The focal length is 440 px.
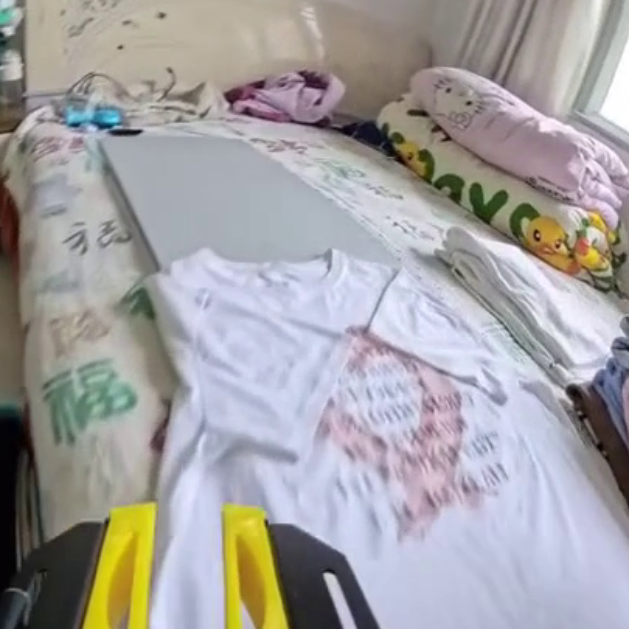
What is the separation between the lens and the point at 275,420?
0.456 metres

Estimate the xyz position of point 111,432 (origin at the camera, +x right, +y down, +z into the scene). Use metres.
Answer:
(-0.203, 0.110, 0.396)

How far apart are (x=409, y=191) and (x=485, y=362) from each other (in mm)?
1019

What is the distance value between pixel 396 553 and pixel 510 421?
0.329 m

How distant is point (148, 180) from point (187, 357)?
2.165 feet

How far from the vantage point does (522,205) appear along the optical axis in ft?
5.181

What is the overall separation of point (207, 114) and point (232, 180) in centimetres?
87.1

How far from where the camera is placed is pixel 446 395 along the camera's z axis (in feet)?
1.967

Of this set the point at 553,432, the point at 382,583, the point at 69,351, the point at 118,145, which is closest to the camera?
the point at 382,583

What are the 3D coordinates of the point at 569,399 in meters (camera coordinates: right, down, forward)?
(0.481, 0.112, 0.773)

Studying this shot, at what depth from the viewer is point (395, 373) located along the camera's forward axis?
1.970 feet

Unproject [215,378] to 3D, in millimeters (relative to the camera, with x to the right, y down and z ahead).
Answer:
(-111, 69, 486)

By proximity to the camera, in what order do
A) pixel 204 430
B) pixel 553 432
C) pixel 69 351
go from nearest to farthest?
1. pixel 204 430
2. pixel 69 351
3. pixel 553 432

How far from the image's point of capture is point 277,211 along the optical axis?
3.253 feet

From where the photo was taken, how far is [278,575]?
83 mm

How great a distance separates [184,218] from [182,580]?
0.707m

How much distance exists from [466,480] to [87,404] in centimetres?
43.6

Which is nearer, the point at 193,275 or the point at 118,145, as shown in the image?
the point at 193,275

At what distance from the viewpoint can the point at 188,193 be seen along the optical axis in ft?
3.196

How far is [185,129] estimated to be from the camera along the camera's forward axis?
1.571 meters

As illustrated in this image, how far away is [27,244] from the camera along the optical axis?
74.5 centimetres

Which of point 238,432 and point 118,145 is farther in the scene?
point 118,145
